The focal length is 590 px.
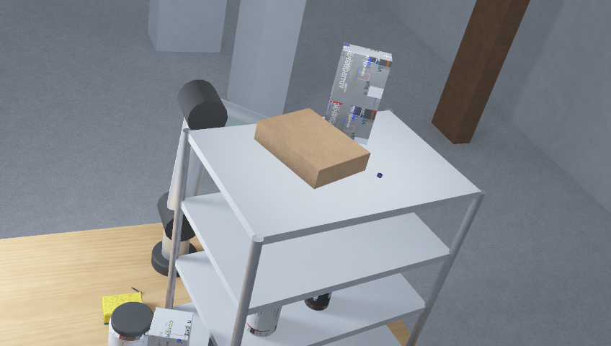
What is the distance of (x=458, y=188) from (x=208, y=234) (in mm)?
484

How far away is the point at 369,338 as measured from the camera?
1420mm

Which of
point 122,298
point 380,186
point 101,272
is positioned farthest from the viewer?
point 101,272

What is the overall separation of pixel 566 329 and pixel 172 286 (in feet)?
6.56

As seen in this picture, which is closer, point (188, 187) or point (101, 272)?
point (188, 187)

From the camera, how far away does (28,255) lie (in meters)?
1.44

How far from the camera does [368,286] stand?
4.367ft

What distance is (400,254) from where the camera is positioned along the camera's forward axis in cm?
119.2

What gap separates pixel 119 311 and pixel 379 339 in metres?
0.61

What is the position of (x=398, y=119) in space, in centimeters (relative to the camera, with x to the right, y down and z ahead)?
(20.6, -11.9, 131.6)

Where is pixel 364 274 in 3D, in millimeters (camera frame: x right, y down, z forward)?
(111, 193, 1120)

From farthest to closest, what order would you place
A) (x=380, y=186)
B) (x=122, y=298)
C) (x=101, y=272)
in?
(x=101, y=272) → (x=122, y=298) → (x=380, y=186)

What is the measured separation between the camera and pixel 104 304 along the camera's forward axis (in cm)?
132.2

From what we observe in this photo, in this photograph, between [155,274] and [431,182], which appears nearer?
[431,182]

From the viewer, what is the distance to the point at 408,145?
4.025 feet

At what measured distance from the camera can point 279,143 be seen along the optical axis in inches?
42.14

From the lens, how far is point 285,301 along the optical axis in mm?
1035

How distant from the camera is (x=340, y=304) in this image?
126.8 cm

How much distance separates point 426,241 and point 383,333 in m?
0.32

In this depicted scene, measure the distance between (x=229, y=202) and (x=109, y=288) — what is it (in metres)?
0.59

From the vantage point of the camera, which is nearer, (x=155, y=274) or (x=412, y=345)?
(x=412, y=345)

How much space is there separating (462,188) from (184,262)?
60.2 centimetres

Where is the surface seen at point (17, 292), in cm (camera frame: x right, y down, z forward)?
(-65.3, 27.1, 134.4)
